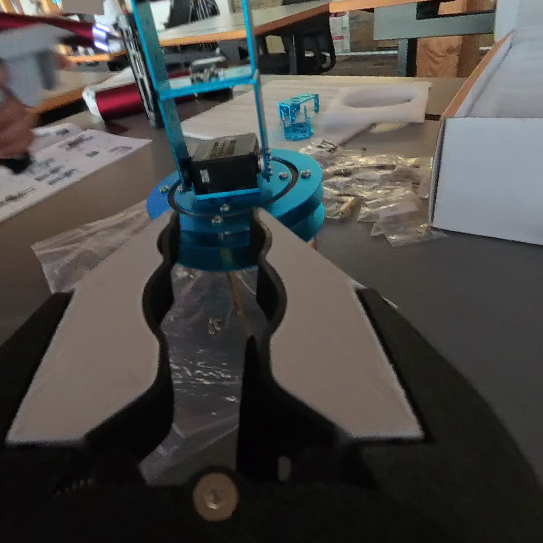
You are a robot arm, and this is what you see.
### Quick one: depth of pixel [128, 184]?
18.7 in

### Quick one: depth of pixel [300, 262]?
4.1 in

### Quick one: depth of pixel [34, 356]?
2.8 in

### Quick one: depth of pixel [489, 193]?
11.0 in

